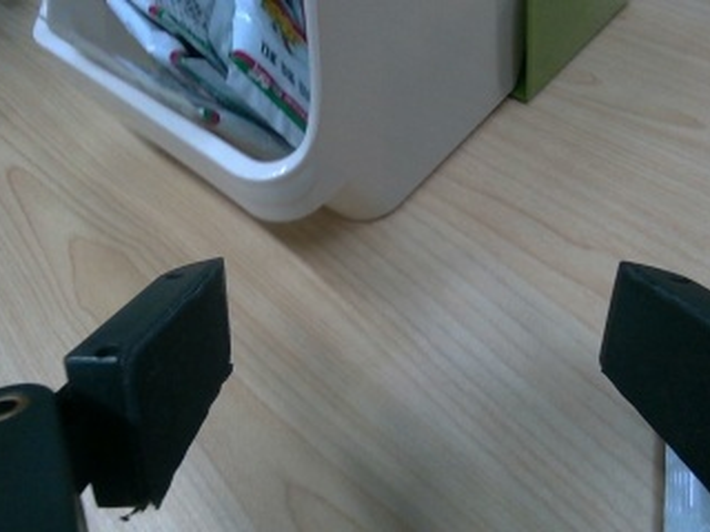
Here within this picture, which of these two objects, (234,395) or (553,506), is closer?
(553,506)

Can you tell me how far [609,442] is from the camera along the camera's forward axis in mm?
134

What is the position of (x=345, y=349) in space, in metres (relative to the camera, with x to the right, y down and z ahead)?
(-0.003, 0.027, 0.156)

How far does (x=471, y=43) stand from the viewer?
0.535 ft

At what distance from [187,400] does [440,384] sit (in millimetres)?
90

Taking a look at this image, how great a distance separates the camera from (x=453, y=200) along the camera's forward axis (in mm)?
191

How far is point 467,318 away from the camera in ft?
0.524

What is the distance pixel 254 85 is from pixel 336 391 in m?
0.095

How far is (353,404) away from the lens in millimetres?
145

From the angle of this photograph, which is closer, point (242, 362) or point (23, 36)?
point (242, 362)

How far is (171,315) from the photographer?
2.82 inches

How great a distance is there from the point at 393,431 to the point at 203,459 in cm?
5.5

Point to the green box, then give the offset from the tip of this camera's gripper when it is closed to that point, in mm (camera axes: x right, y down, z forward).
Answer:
(566,36), offset (84, -111, 103)

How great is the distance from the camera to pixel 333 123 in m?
0.123

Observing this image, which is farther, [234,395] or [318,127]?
[234,395]

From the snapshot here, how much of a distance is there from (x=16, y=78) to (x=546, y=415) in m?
0.298

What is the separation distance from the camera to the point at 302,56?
176 millimetres

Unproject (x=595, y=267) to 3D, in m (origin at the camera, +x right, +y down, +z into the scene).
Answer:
(0.086, 0.000, 0.169)
